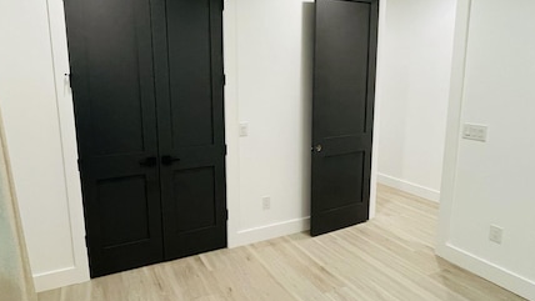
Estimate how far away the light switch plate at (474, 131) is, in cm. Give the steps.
Edge pixels: (462, 133), (487, 133)
True span ≈ 18.3 cm
Apparent span = 487 - 462 = 25 px
Focal length ≈ 300 px
Distance from the camera = focal length · true span / apparent span = 300 · 18.3 / 25 = 219.6 cm
